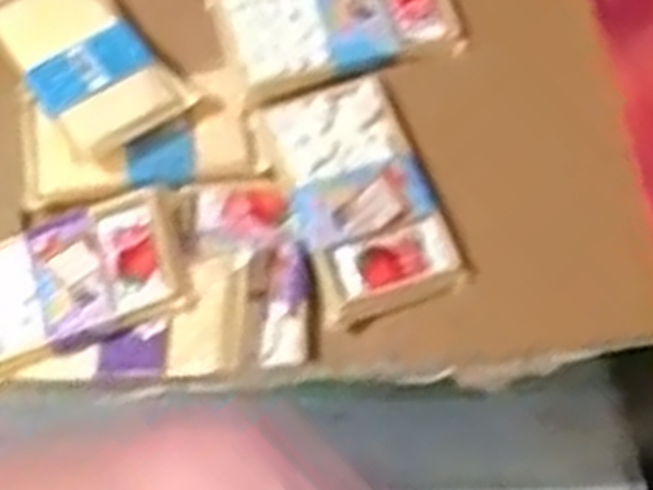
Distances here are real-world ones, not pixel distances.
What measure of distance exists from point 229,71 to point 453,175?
142mm

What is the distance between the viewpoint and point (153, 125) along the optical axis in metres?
0.703

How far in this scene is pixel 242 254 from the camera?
2.188ft

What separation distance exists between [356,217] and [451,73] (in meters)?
0.109

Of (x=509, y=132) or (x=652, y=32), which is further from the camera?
(x=509, y=132)

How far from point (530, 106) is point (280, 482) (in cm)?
51.4

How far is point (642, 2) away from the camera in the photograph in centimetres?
31.3

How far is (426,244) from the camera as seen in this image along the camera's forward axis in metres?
0.665

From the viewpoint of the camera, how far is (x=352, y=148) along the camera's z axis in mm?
684

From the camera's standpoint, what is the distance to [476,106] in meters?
0.703

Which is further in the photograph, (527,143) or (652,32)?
(527,143)

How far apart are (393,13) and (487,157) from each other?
0.337ft

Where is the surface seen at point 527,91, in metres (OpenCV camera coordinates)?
(0.110, -0.085, 0.697)

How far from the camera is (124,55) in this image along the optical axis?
2.356 ft

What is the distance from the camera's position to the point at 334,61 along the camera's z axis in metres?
0.716

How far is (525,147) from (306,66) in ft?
0.430

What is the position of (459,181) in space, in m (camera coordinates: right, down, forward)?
(0.073, -0.035, 0.692)

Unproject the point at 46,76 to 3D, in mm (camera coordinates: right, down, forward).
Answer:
(-161, -97, 711)

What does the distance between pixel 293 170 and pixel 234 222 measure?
0.143 feet

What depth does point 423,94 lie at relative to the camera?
0.712 metres
